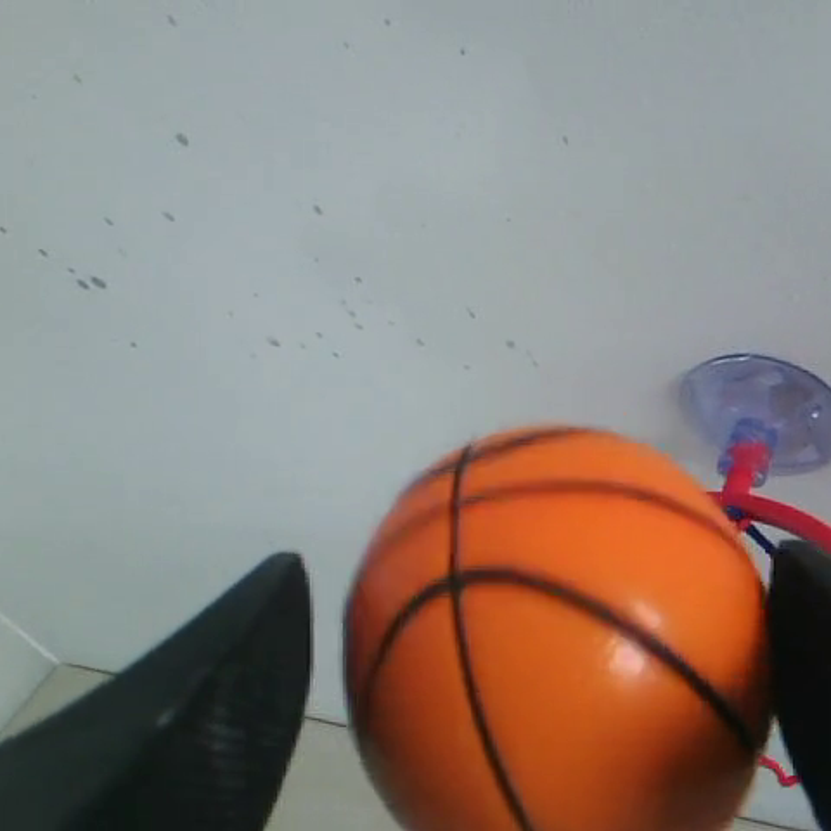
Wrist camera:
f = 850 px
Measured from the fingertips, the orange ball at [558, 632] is 3 cm away.
